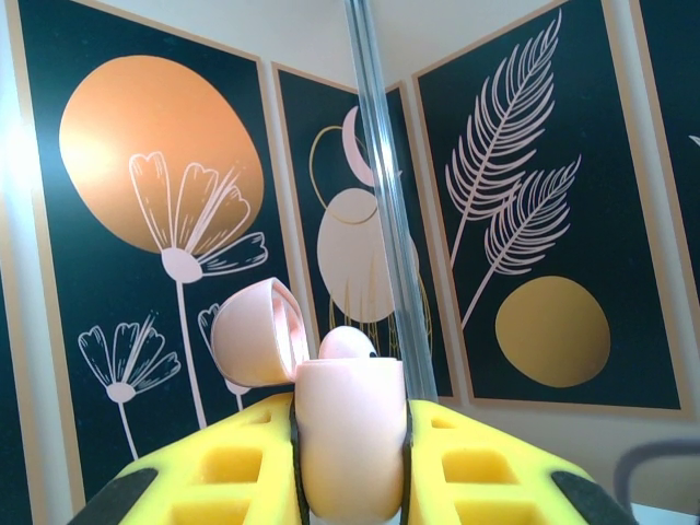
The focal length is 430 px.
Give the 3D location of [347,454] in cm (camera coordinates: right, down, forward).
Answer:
(0.0, 3.2, 7.2)

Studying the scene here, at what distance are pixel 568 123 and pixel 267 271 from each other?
0.508 meters

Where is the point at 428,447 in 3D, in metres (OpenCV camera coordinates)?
(0.014, 0.031, 0.072)

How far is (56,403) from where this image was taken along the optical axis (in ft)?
1.380

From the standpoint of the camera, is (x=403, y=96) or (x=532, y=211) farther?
(x=403, y=96)

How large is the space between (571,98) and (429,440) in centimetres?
71.9

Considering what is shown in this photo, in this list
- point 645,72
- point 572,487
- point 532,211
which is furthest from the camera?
point 532,211

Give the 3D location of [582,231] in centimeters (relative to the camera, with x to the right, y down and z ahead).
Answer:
(35.7, -5.1, 65.5)

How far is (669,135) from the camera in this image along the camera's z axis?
0.575 meters

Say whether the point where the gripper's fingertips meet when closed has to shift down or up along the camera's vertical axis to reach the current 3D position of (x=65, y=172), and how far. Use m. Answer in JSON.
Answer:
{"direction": "up", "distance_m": 0.133}

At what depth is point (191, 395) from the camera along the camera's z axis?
52.3cm

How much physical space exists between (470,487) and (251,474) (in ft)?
0.115

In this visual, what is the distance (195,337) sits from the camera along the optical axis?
53.8 centimetres

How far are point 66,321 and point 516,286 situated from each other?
0.642 meters

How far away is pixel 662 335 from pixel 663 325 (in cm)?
1.4

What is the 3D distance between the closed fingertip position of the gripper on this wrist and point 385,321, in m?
0.739

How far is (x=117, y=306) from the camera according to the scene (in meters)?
0.476

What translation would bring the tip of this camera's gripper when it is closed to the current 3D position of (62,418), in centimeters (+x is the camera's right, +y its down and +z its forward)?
(-28.3, 11.7, 32.9)

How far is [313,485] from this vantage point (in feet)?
0.240

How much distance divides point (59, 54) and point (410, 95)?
577mm

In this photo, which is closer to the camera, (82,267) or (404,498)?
(404,498)

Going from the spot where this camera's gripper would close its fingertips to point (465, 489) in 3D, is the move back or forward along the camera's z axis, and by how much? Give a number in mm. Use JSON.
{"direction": "back", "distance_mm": 31}

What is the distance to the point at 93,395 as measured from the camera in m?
0.445

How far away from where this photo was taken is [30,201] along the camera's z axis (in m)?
0.430

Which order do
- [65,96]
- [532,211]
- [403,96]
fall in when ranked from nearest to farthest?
[65,96] → [532,211] → [403,96]

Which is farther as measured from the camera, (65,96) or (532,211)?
(532,211)

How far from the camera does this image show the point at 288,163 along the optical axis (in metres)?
0.699
